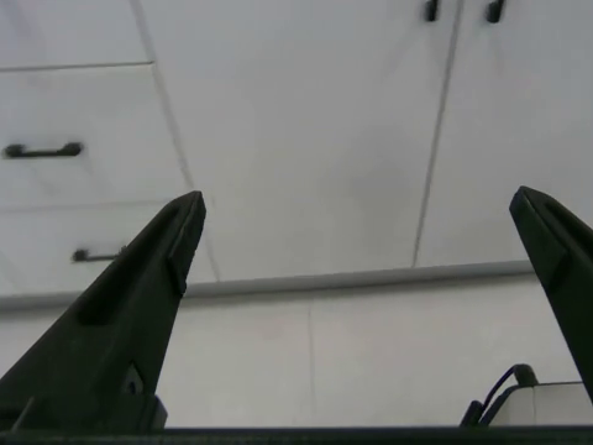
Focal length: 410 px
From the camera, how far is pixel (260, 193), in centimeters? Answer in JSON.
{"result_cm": 66.0}
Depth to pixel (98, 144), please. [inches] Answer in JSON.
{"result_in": 24.0}
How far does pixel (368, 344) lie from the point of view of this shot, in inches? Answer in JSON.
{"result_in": 30.9}
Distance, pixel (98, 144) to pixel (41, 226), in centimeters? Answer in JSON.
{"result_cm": 21.0}
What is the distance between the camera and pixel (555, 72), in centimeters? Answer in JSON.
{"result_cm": 52.2}
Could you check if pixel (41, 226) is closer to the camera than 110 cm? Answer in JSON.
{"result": true}
